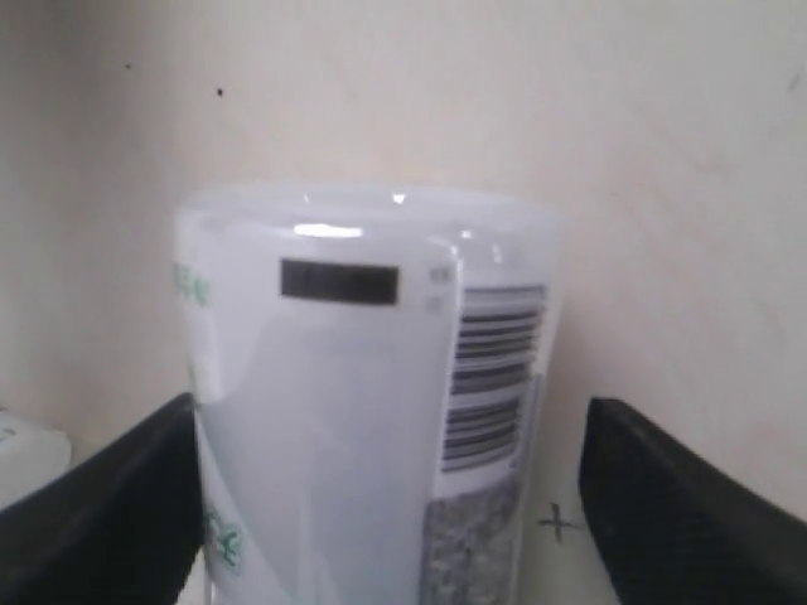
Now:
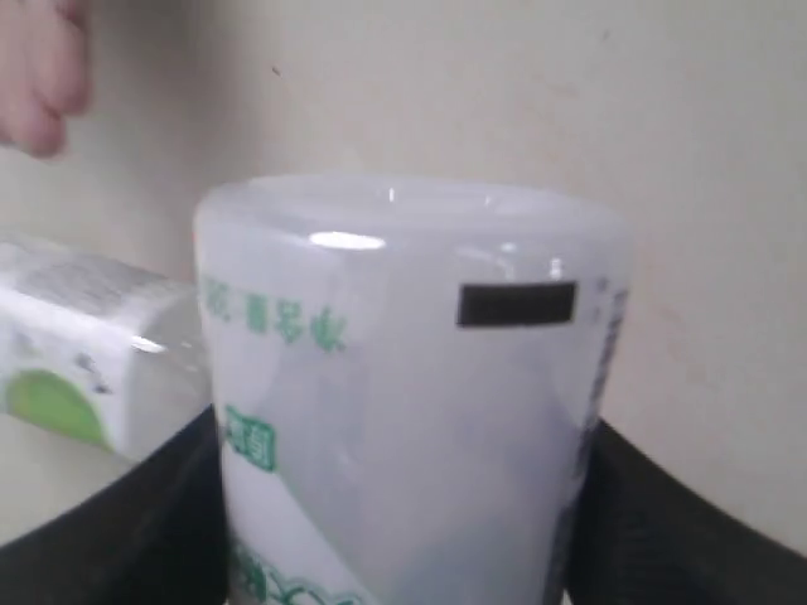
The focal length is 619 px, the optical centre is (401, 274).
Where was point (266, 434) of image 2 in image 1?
moved
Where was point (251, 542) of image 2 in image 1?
moved
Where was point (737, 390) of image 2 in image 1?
out of view
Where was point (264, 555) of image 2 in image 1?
moved
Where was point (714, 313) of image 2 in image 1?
out of view
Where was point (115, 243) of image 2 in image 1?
out of view
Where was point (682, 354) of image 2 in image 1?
out of view
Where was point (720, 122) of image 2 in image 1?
out of view
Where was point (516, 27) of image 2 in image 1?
[654, 34]
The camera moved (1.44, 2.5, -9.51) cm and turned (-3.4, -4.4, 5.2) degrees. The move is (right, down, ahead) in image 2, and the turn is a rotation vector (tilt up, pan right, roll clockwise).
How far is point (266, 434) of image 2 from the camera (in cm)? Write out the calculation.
In image 1: it moved, so can't triangulate
Depth by eye ≈ 7.8 cm
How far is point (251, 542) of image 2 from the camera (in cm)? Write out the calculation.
In image 1: it moved, so can't triangulate
Depth by eye ≈ 8.6 cm
